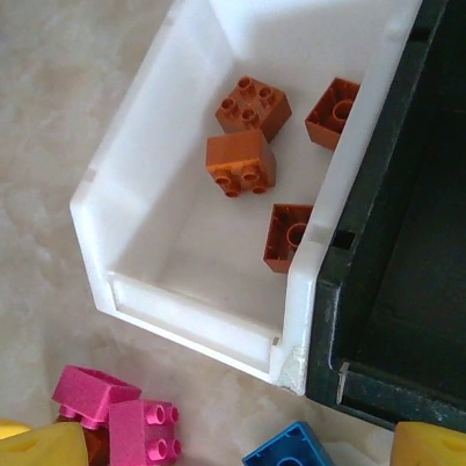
Q1. Drawing a vertical divider line midway between the orange lego @ (x=240, y=159) and the orange-brown studded plastic brick @ (x=325, y=123), which side of it is the orange-brown studded plastic brick @ (x=325, y=123) on, right or left?
A1. right

Q2. If the robot pushed the orange lego @ (x=240, y=159) sideways toward the orange-brown studded plastic brick @ (x=325, y=123), would it push to the right or left, as seen by the camera?
A2. right

